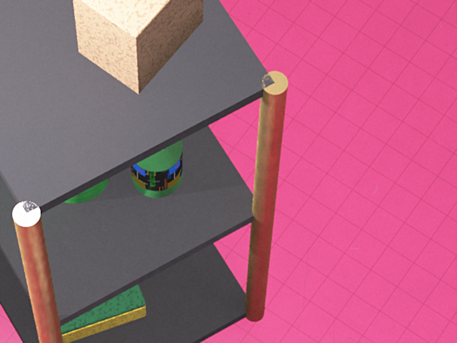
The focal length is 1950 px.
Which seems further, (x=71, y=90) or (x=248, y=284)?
(x=248, y=284)

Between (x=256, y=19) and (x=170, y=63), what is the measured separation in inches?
23.54

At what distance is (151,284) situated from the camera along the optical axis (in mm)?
1919

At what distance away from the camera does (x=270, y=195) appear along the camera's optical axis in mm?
1636

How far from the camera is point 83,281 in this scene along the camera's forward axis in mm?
1658

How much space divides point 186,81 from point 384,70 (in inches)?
23.83

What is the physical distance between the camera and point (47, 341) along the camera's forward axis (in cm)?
164.4

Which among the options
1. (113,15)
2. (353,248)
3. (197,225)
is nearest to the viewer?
(113,15)

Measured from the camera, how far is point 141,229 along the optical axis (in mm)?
1679

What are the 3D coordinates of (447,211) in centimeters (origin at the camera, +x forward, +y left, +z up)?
(197.1, -22.1, -4.1)

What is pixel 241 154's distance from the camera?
199.3 centimetres

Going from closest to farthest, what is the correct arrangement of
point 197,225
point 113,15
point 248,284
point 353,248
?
point 113,15, point 197,225, point 248,284, point 353,248

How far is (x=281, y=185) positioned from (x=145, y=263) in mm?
344

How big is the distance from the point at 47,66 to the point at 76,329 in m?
0.460

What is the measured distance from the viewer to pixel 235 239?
1.955 meters

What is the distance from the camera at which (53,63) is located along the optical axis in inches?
57.80

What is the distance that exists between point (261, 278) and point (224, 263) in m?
0.124

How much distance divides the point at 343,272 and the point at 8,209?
0.405 m

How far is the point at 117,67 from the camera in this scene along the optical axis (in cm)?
144.4

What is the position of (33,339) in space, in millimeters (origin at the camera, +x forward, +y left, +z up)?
(1893, 190, -163)

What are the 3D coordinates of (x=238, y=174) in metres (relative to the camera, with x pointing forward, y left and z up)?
(1.701, -0.008, -0.003)

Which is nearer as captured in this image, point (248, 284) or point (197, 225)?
point (197, 225)

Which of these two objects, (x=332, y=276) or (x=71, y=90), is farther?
(x=332, y=276)
